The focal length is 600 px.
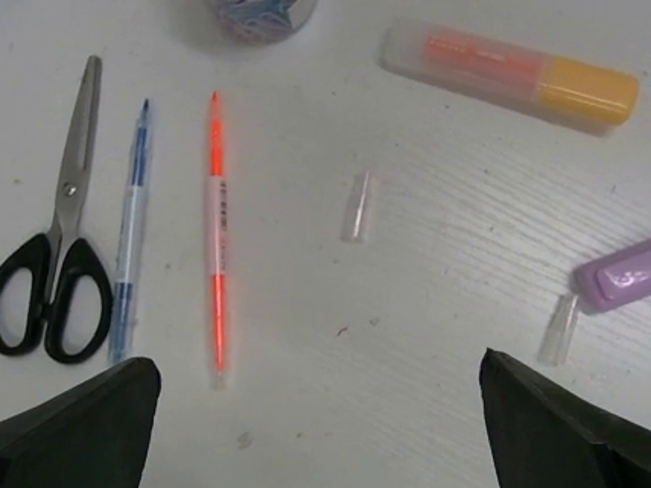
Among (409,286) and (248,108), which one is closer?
(409,286)

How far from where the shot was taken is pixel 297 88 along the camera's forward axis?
0.306m

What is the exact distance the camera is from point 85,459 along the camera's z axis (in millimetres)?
106

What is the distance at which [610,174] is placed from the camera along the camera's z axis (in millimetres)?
283

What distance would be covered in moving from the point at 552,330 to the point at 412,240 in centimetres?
7.7

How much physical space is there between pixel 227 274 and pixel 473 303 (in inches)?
4.67

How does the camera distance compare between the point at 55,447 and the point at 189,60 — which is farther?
the point at 189,60

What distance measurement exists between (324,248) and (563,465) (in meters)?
0.206

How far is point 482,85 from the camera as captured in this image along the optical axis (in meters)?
0.287

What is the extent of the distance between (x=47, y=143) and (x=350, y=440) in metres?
0.214

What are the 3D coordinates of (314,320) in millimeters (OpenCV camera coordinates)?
(-5, 36, 285)

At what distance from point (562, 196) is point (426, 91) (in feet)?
0.271

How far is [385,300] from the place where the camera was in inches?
11.17

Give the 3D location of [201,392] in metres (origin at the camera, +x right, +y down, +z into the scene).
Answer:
(-0.059, 0.072, 0.285)

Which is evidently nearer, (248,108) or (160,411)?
(160,411)

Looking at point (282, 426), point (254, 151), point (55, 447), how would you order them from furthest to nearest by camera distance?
1. point (254, 151)
2. point (282, 426)
3. point (55, 447)

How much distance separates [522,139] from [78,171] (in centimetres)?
22.0

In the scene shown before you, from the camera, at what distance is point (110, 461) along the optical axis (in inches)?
4.58

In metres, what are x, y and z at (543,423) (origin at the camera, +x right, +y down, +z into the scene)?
(0.038, 0.031, 0.100)

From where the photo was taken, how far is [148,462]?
282 millimetres

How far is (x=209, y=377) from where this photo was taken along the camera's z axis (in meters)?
0.286

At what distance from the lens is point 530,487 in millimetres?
108

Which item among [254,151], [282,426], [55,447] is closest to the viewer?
[55,447]
